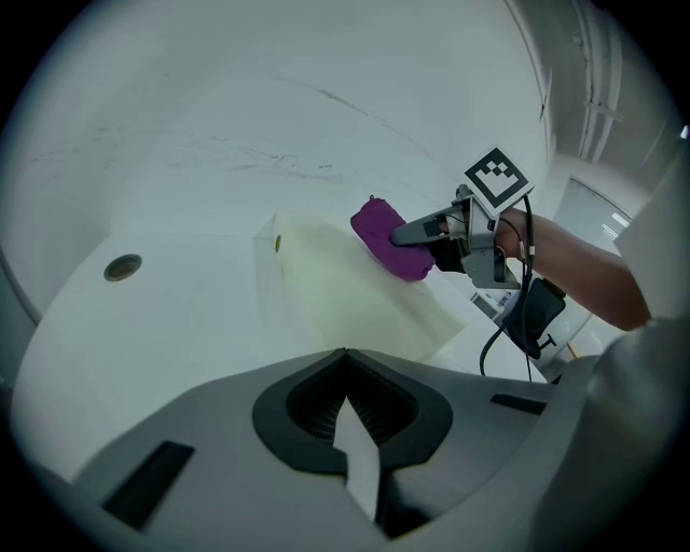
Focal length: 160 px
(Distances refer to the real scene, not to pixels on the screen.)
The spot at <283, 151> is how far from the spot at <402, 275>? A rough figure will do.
30cm

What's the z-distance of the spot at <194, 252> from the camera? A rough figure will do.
22cm

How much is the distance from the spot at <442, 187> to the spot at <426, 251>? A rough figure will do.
40cm

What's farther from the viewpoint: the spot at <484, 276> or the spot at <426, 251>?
the spot at <426, 251>

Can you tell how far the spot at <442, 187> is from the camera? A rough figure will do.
45cm

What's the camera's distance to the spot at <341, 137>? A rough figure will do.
27cm

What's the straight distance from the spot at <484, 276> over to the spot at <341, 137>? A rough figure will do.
34cm

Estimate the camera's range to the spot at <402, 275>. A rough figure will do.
24cm

